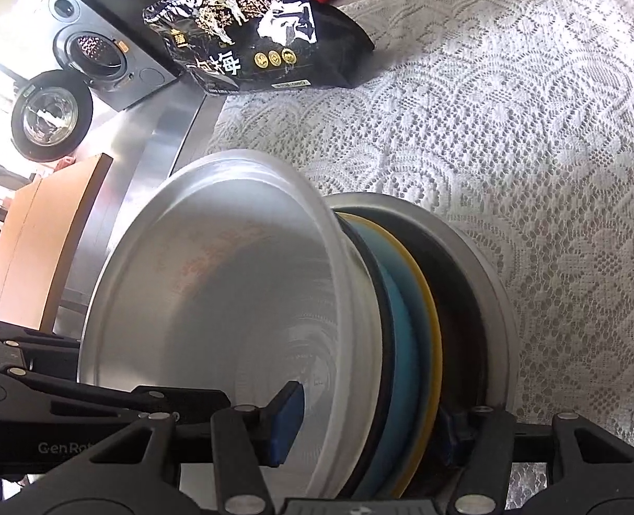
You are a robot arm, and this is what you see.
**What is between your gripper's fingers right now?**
A stack of nested bowls or basins.

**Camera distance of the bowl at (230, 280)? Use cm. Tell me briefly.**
The bowl at (230, 280) lies at roughly 16.1 cm from the camera.

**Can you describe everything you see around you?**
A stack of nested bowls or basins, including whitish, blue with a yellow rim, and metallic ones, sits tilted on a white lace-patterned cloth between my black gripper fingers. A black bag with white characters lies on the cloth beyond them. In the background on the left are a front-loading washing machine with its door open and a tan box-like object.

